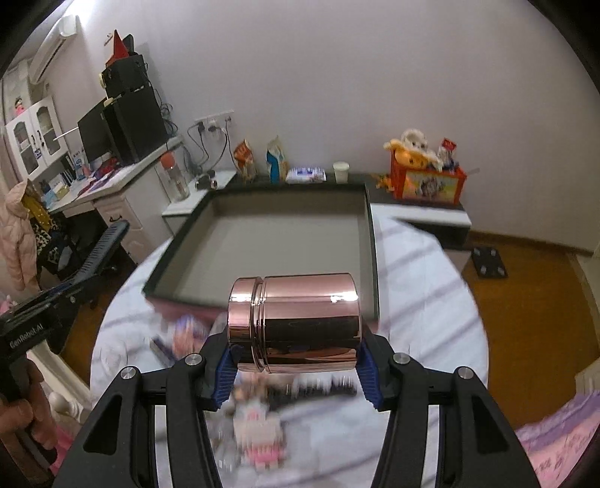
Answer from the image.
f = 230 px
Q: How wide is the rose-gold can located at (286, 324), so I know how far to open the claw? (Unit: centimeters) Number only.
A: 5.3
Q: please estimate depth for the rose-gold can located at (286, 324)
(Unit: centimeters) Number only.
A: 8.7
